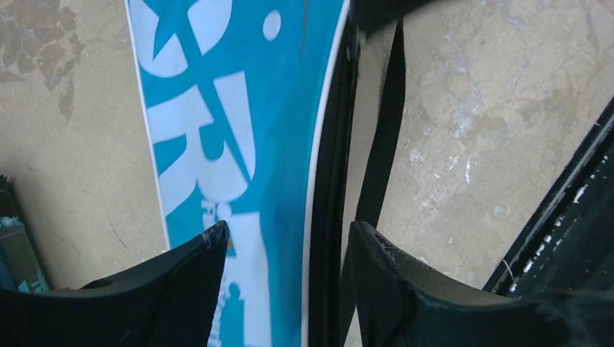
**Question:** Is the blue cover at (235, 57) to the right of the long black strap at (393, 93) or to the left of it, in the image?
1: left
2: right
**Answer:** 1: left

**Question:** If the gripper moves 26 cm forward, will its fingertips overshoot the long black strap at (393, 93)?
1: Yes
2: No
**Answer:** 1: Yes

